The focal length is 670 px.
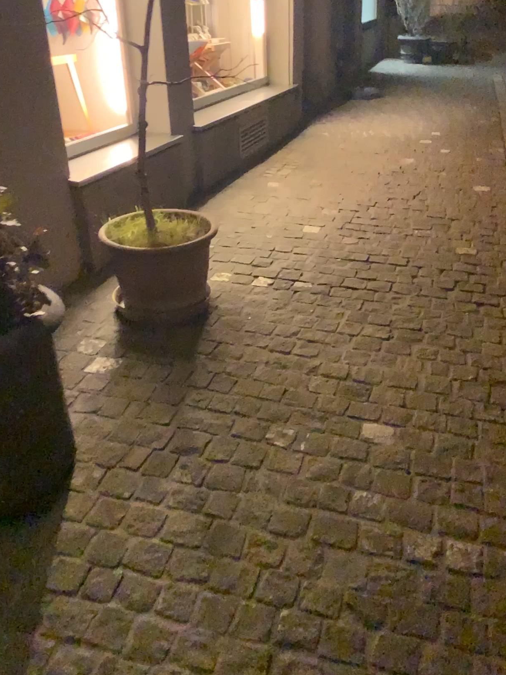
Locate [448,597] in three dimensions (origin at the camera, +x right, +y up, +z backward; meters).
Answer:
(0.45, -0.60, -1.58)

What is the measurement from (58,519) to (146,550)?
11.0 inches

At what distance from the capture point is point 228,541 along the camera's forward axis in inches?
68.1

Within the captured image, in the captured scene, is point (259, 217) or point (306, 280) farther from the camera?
point (259, 217)

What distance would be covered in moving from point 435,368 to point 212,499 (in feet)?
3.36

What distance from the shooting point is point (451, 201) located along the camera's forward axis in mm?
4113

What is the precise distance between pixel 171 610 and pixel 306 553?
1.18 feet

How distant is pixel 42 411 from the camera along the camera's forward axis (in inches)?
71.1

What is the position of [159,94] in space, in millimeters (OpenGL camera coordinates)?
(-548, 1419, -3820)

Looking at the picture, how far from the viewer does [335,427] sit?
2.13 m

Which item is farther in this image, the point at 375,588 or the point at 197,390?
the point at 197,390

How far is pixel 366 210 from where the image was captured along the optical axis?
398cm

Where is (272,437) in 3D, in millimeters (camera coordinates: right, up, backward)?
(60, -310, -2096)

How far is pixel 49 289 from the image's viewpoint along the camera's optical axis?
2554 mm

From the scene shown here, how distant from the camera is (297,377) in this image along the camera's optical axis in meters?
2.39

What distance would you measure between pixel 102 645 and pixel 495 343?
181cm

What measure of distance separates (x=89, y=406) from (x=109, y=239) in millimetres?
726

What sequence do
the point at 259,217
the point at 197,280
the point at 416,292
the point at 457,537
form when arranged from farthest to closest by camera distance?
the point at 259,217, the point at 416,292, the point at 197,280, the point at 457,537

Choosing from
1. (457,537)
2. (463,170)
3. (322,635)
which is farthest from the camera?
(463,170)

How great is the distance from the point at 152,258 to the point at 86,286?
2.07 feet

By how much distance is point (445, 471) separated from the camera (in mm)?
1946

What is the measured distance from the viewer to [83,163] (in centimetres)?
321

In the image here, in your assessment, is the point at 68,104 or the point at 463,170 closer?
the point at 68,104
